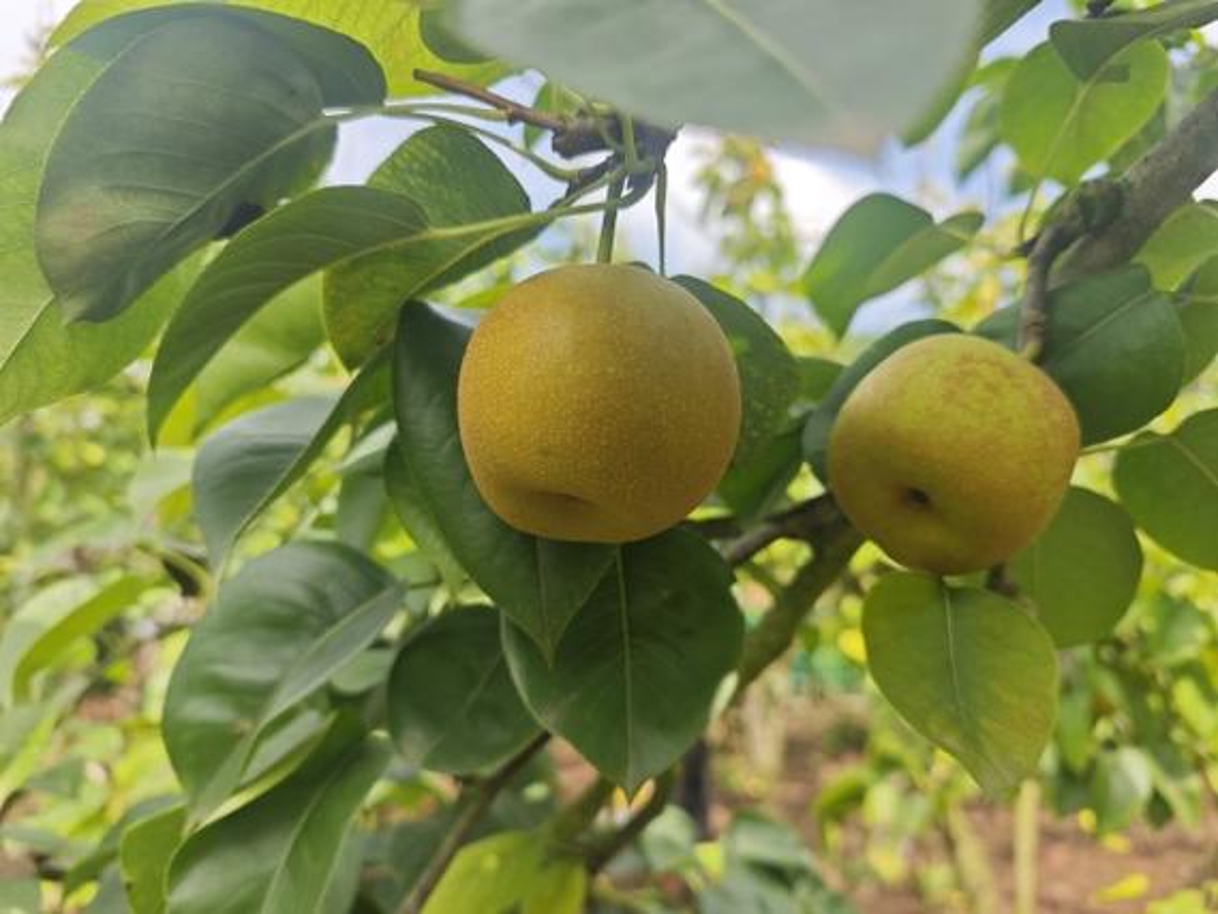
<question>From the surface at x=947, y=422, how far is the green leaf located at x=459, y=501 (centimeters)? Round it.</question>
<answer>15 cm</answer>
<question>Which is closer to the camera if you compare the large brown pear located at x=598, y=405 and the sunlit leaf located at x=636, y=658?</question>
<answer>The large brown pear, I think.</answer>
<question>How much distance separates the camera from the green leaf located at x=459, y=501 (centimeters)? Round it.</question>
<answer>Roughly 50 cm from the viewpoint.</answer>
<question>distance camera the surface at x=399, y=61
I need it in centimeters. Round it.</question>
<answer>It's about 53 cm away.</answer>
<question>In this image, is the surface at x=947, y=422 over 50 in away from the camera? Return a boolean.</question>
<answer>false</answer>
